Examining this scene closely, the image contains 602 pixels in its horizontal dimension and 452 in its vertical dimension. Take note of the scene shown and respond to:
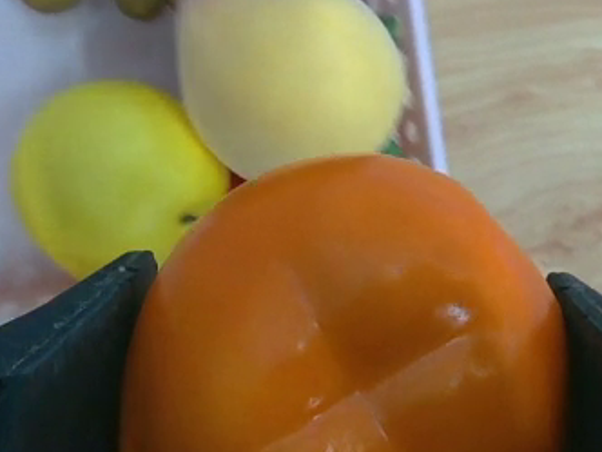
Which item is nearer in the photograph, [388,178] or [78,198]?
[388,178]

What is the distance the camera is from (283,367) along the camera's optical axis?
0.102 m

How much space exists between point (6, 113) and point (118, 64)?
0.172 ft

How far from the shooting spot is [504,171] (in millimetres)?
391

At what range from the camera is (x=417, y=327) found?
0.340ft

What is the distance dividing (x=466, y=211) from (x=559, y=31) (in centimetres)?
33.3

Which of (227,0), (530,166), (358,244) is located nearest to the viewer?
(358,244)

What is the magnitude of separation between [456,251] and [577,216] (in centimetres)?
32.7

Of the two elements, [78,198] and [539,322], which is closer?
[539,322]

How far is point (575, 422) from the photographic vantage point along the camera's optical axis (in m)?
0.121

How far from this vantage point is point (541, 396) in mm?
107

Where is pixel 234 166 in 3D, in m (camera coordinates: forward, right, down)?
(0.264, -0.024, -0.022)

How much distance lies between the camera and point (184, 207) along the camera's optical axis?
0.865 ft

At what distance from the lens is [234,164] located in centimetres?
26.2

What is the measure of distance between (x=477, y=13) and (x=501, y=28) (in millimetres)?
17

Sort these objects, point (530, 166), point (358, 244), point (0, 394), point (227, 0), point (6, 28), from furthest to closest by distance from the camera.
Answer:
point (530, 166), point (6, 28), point (227, 0), point (358, 244), point (0, 394)

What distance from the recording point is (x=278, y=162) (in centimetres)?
24.9

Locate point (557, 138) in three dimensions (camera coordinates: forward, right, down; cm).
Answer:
(40.2, 15.0, -5.1)

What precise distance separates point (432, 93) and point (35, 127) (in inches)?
6.06

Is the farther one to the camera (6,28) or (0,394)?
(6,28)

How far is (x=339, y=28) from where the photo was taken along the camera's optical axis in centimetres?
24.0

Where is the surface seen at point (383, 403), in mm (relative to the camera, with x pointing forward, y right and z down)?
(102, 12, 25)

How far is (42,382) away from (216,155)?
17.8cm
